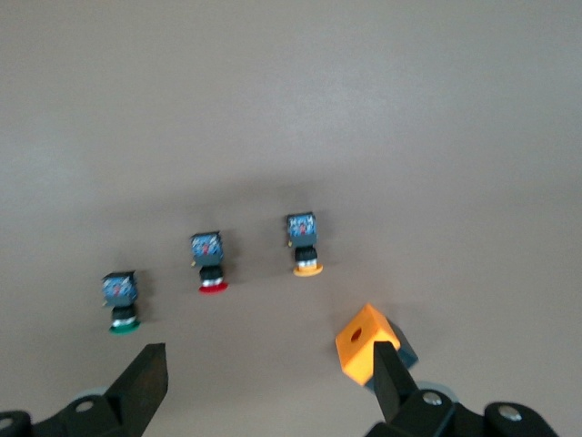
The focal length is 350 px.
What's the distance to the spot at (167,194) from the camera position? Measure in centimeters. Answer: 46.0 cm.
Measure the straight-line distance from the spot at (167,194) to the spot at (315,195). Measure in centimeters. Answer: 19.3 cm.
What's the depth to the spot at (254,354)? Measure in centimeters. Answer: 50.5 cm.
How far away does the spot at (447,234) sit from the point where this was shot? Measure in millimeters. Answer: 473 mm.
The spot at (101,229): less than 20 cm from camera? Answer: No.
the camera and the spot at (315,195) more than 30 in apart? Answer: No.
